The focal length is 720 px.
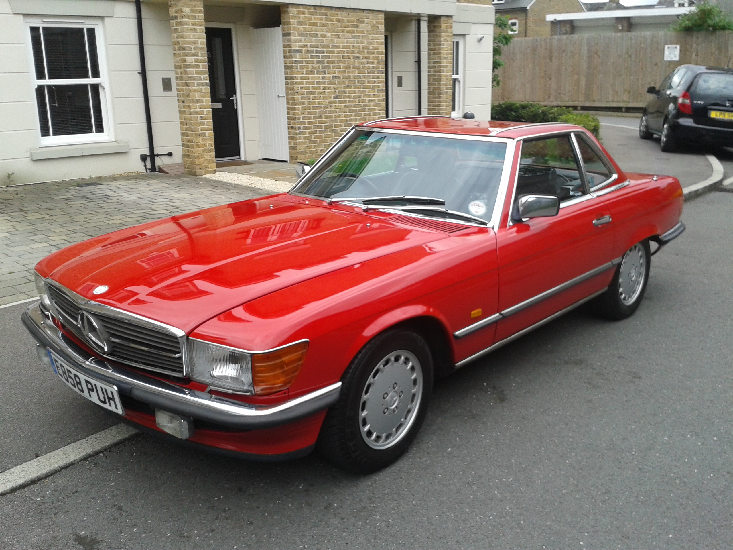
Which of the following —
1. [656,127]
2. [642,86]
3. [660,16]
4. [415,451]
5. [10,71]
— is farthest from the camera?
[660,16]

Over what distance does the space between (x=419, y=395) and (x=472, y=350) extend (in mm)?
478

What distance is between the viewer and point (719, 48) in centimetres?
2350

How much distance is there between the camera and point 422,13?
14359mm

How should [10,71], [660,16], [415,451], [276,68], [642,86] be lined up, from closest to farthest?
[415,451], [10,71], [276,68], [642,86], [660,16]

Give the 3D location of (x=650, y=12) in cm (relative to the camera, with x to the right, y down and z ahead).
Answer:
(1346, -1247, 3438)

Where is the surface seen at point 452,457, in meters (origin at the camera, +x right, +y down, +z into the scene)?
(0.42, 0.89, 3.55)

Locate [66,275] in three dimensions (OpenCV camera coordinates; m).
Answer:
(-1.45, 0.00, 3.51)

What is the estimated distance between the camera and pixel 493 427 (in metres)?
3.85

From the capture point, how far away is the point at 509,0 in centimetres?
4419

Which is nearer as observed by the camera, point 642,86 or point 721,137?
point 721,137

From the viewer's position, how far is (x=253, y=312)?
2922 mm

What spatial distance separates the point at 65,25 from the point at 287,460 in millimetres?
9344

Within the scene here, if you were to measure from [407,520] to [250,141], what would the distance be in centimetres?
1074

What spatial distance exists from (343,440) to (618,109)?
24892mm

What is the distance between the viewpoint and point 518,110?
63.2 feet

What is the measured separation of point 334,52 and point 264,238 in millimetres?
9662

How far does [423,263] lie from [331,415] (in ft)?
2.89

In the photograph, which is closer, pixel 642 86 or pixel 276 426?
pixel 276 426

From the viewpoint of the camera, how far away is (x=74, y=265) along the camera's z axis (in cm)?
361

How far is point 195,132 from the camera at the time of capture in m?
11.1

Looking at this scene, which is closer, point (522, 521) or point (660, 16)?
point (522, 521)

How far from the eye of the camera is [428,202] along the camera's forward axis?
164 inches
